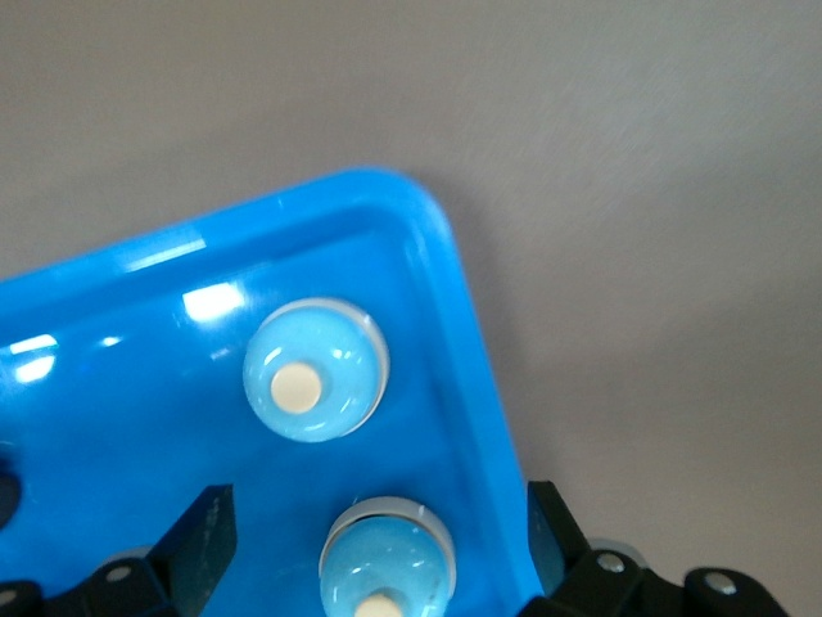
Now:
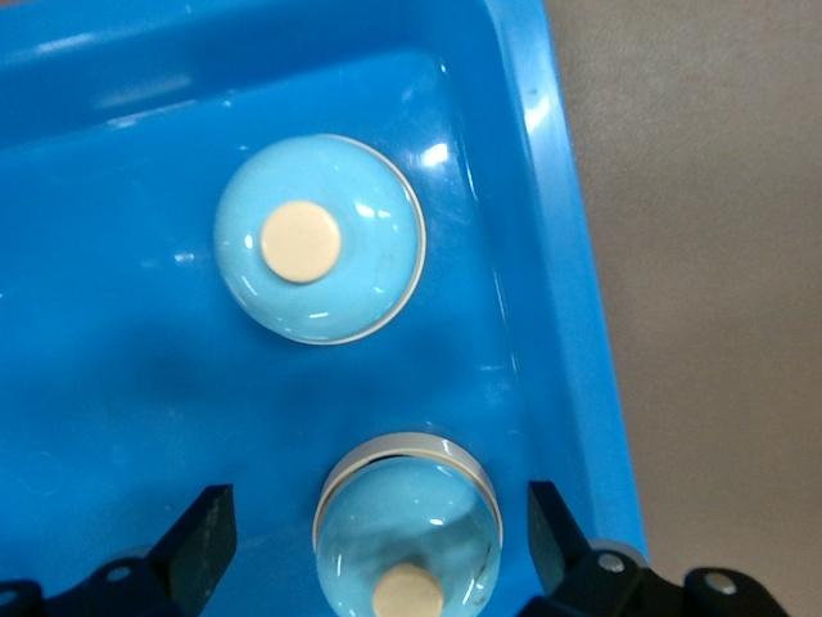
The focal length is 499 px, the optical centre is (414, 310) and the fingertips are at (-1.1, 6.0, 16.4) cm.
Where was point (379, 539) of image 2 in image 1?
[361, 576]
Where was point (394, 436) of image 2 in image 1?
[377, 499]
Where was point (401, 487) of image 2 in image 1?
[378, 539]
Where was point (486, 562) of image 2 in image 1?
[435, 592]
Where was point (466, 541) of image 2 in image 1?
[421, 578]
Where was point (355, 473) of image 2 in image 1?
[348, 527]
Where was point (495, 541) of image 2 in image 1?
[444, 576]
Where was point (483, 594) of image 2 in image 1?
[435, 615]
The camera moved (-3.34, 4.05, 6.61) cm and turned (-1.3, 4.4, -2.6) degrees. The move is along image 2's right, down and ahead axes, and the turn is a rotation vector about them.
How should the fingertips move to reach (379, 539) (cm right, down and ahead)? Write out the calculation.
Same point in image 1: (361, 576)
Lens distortion: small
With the camera's turn undone = (361, 576) rotated by (1.3, -4.4, 2.6) degrees = (311, 561)
Disparity in x = 311 - 379 = -68 px
Pixels from centre = 311 - 414 = -103 px
Depth = (focal length * move right - pixels from centre * move ahead) / disparity = (499 * (-3.34) - (-103) * 6.61) / (-68) = (-1666.66 - (-680.83)) / (-68) = -985.83 / (-68) = 14.5 cm
Right of the camera = (x - centre x) * depth / focal length = (379 - 414) * 14.5 / 499 = -1.0 cm
Down from the camera = (y - centre y) * depth / focal length = (539 - 310) * 14.5 / 499 = 6.7 cm
From the fingertips = (right, down, depth) - fingertips = (-1.0, 6.7, 14.5) - (-1.1, 6.0, 16.4) = (0.1, 0.7, -1.9) cm
Would the fingertips close on that exact spot? yes
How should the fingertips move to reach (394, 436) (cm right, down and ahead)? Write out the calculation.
Same point in image 1: (377, 499)
Lens distortion: small
With the camera's turn undone = (377, 499) rotated by (1.3, -4.4, 2.6) degrees = (330, 485)
Disparity in x = 330 - 394 = -64 px
Pixels from centre = 330 - 414 = -84 px
Depth = (focal length * move right - pixels from centre * move ahead) / disparity = (499 * (-3.34) - (-84) * 6.61) / (-64) = (-1666.66 - (-555.24)) / (-64) = -1111.42 / (-64) = 17.4 cm
Right of the camera = (x - centre x) * depth / focal length = (394 - 414) * 17.4 / 499 = -0.7 cm
Down from the camera = (y - centre y) * depth / focal length = (436 - 310) * 17.4 / 499 = 4.4 cm
From the fingertips = (right, down, depth) - fingertips = (-0.7, 4.4, 17.4) - (-1.1, 6.0, 16.4) = (0.4, -1.6, 1.0) cm
Would the fingertips close on that exact spot? maybe
